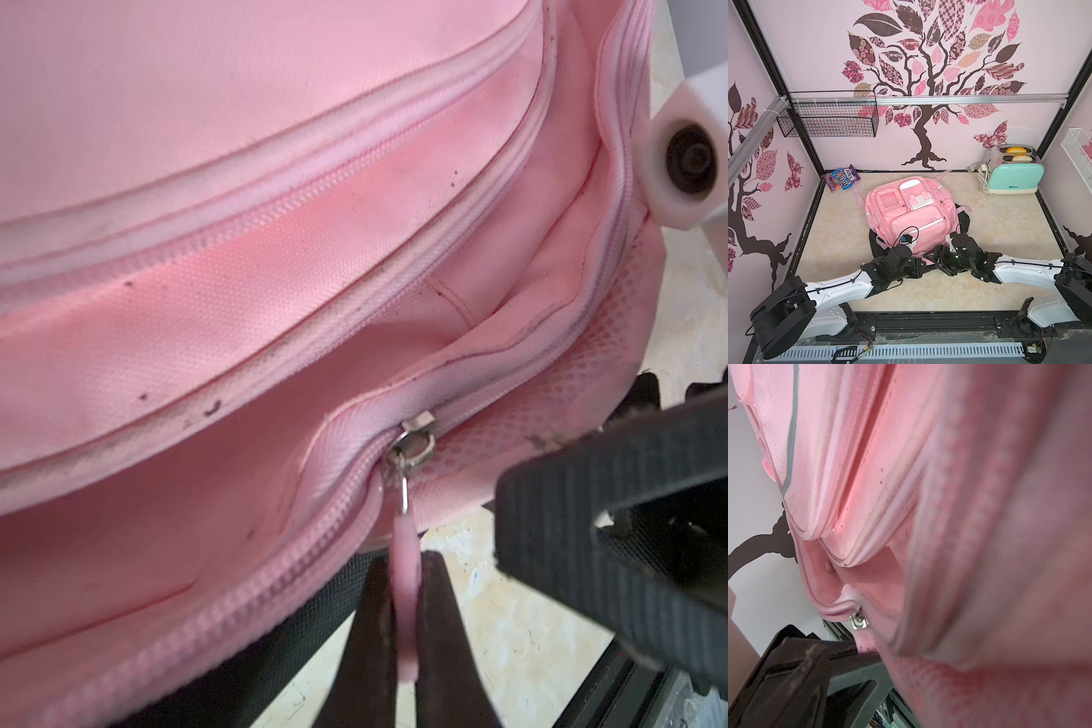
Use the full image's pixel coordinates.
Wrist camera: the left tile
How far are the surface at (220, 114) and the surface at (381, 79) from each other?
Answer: About 4.2 cm.
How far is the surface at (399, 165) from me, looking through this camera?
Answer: About 10.2 cm.
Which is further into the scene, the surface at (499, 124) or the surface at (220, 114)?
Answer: The surface at (499, 124).
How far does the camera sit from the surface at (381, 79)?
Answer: About 9.6 cm.
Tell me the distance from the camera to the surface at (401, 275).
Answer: About 10.1 cm.
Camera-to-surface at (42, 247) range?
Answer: About 6.9 cm.
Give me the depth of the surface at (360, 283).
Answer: About 9.7 cm.
